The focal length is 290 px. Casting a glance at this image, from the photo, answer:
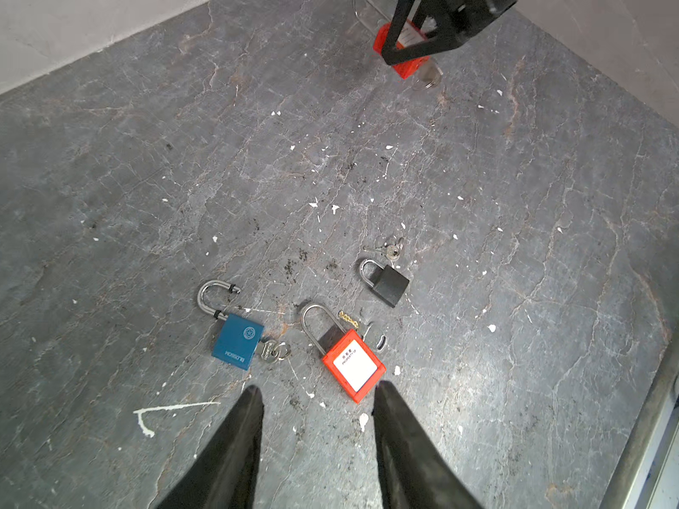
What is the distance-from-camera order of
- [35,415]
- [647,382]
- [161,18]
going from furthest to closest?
[161,18] > [647,382] > [35,415]

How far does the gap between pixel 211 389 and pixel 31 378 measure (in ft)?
0.486

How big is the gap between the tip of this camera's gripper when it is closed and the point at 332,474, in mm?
196

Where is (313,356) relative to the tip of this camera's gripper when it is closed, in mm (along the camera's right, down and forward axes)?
(-18, 43, 176)

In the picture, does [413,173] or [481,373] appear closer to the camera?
[481,373]

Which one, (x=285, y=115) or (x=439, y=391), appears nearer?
(x=439, y=391)

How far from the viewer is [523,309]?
0.325 m

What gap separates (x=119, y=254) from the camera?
266mm

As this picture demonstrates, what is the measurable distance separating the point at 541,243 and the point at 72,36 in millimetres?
619

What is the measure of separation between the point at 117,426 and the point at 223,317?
113 mm

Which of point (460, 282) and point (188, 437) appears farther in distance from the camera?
point (460, 282)

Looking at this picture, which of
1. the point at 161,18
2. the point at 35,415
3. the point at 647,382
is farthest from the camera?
the point at 161,18

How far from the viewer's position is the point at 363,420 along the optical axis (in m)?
0.264

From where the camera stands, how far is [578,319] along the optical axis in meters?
0.333

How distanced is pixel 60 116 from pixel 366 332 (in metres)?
0.409

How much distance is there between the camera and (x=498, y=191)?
0.370 meters

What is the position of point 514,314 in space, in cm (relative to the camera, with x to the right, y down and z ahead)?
(18.5, 5.9, 32.2)

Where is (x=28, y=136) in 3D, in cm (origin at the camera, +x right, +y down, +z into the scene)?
(-34.2, -12.0, 28.3)

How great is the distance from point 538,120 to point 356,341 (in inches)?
15.88

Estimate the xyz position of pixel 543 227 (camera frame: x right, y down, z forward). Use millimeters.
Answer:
(245, -31, 364)

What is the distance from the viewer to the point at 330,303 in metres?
0.291

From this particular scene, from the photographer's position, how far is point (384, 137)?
367 millimetres

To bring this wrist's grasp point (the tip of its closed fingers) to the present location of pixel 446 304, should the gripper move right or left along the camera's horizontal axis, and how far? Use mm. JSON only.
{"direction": "right", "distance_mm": 119}

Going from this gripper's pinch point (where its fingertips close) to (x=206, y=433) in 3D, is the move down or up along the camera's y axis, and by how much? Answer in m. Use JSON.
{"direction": "down", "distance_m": 0.093}

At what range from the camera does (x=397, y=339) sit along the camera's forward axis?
0.954 feet

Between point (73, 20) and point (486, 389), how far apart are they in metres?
0.603

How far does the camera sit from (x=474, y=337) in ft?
1.004
